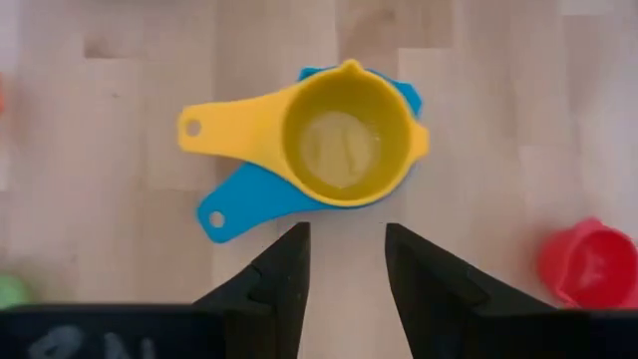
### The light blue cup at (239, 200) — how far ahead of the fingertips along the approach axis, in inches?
3.2 inches

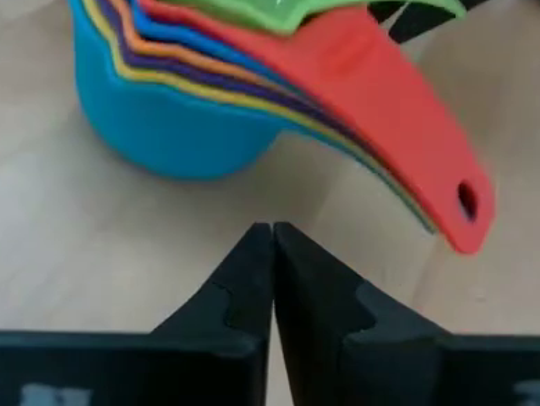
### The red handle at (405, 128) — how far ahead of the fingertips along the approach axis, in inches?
0.8 inches

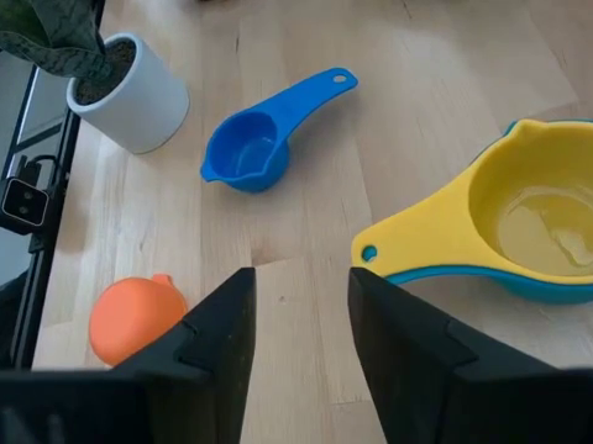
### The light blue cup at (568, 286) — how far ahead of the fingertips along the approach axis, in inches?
2.0 inches

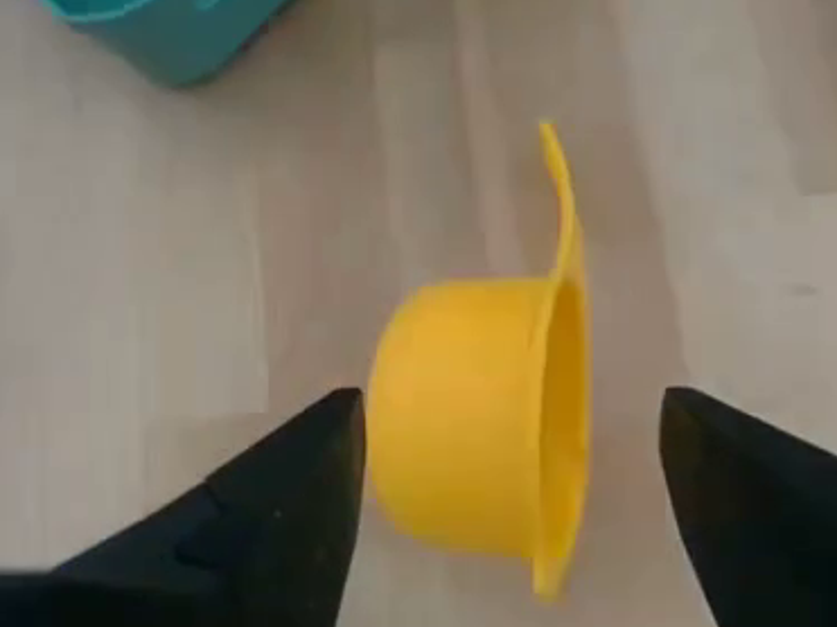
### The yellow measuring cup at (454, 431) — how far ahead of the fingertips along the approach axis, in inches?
1.6 inches

